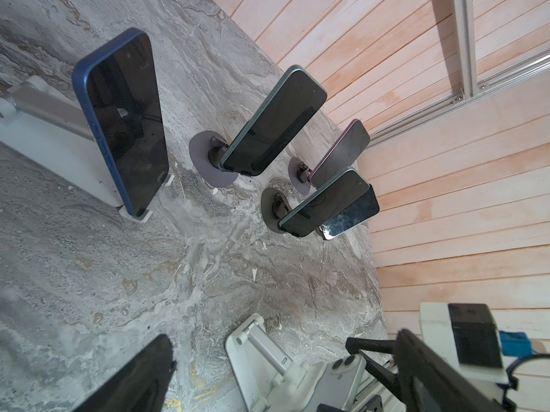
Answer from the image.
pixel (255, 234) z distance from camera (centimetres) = 38
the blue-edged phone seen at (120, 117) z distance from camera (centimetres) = 17
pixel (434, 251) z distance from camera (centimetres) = 71
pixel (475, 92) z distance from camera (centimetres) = 68
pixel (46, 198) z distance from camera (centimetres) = 21
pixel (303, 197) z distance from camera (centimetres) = 52
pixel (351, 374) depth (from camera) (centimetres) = 23
